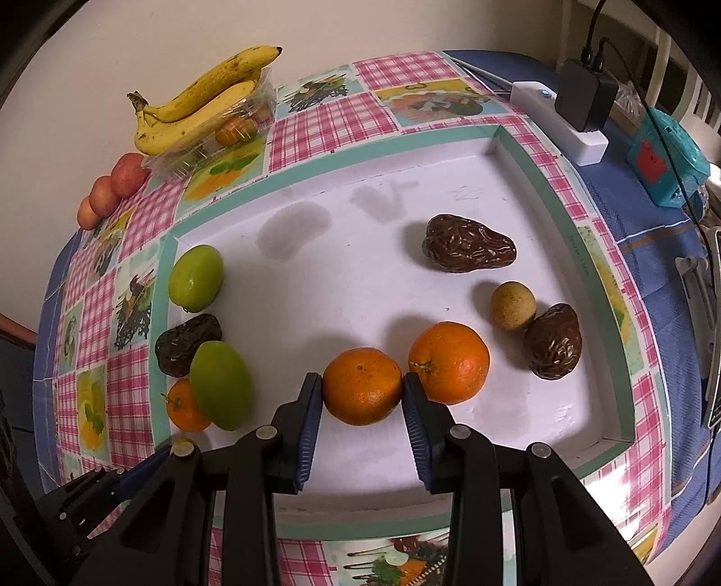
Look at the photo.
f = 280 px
**Question:** Give the 3D distance separating the wrinkled dark brown fruit at pixel (552,342) and the surface at (401,389). Give it in centimetres. Leave out the unit.
**Answer:** 7.5

**Question:** Along the optical axis, what's the offset from the wrinkled dark brown fruit at pixel (552,342) to the surface at (293,173)? Give it in centimetres. Leave out the unit.
**Answer:** 7.7

**Question:** What's the as-the-crow-flies distance from the small tan fruit at pixel (513,305) to the surface at (423,99)? Give it in centimetres. Leave out the unit.
**Answer:** 23.6

**Question:** what is distance of the small tan fruit at pixel (513,305) to the camera
Give it in centimetres. Leave out the unit.
**Answer:** 12.3

**Question:** So how far away from us is the surface at (401,389) in this picture? Give it in centimetres. Leave out the unit.
**Answer:** 11.3

**Question:** The surface at (445,300) — depth? Give it in centimetres. Leave out the unit.
**Answer:** 15.3

